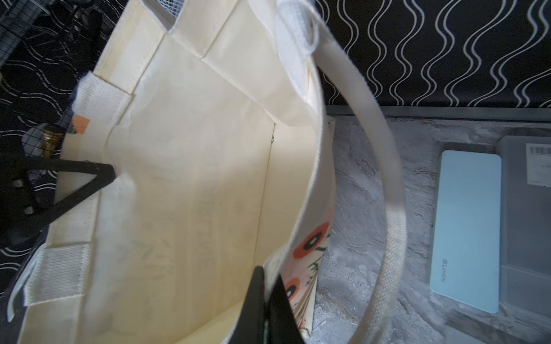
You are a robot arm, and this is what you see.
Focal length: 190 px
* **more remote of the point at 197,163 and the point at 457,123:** The point at 457,123
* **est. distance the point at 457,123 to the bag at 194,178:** 43.7 centimeters
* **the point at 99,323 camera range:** 17.0 centimeters
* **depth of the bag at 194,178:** 25.3 centimeters
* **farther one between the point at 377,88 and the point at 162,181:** The point at 377,88
